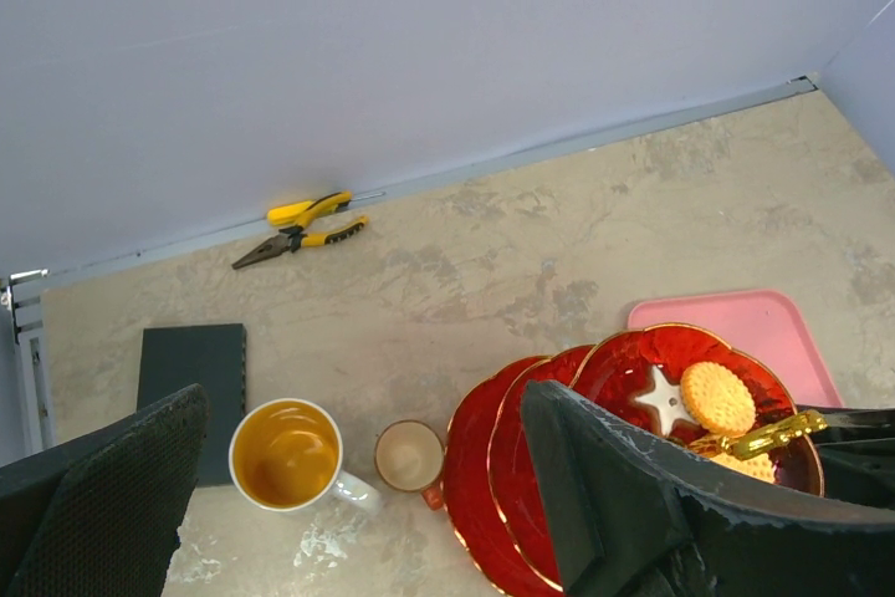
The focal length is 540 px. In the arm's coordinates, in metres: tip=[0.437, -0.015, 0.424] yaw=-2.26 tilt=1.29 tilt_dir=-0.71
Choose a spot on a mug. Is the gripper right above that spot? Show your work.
Mug: pixel (285, 452)
Where the gripper would land: (361, 506)
Offset right in the image ≈ -0.070 m
Offset up in the image ≈ 0.051 m
Image right, in the arm's axes = (cos(yaw), sin(yaw)) = (cos(-2.26), sin(-2.26)) = (-0.636, -0.772)
Image up, in the arm's axes = (-sin(yaw), cos(yaw)) = (0.772, -0.636)
Move = offset right × image right + offset up × image up = -0.070 × (-0.636, -0.772) + 0.051 × (0.772, -0.636) = (0.084, 0.022) m
Target = tip + move = (0.437, -0.015) + (0.084, 0.022) = (0.521, 0.007) m
Distance to move = √(0.084² + 0.022²) = 0.087 m
Lined up (within 0.02 m)? 0.087 ≥ 0.02, so no
